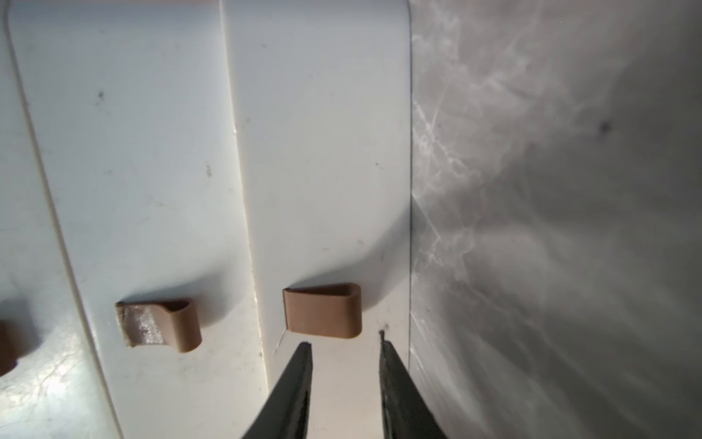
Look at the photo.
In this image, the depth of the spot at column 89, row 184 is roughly 97 millimetres.
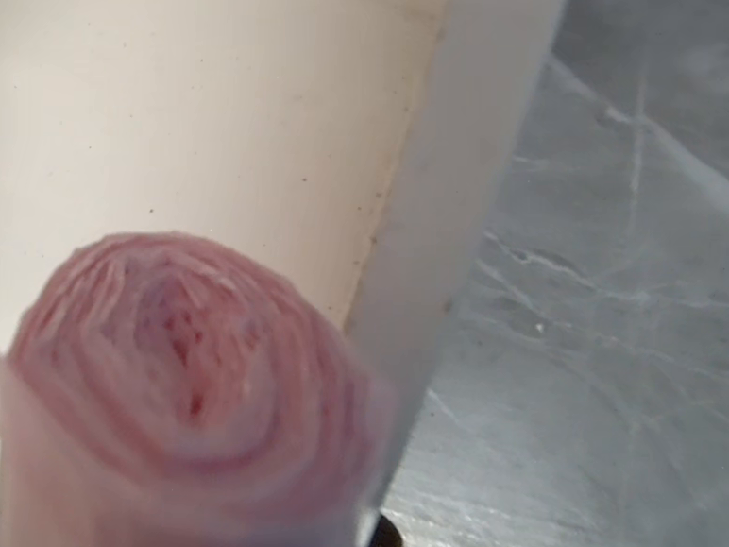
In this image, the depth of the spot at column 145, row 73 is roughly 165 millimetres.
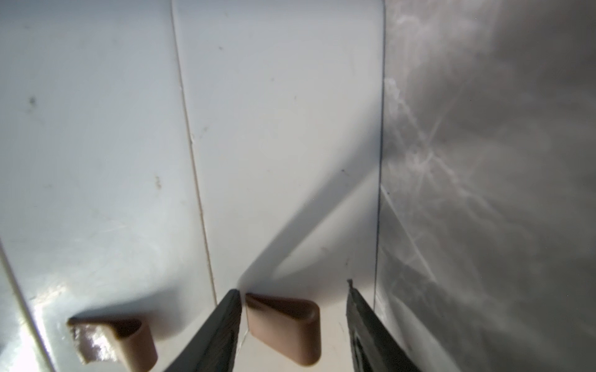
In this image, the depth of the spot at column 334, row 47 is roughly 76 millimetres.
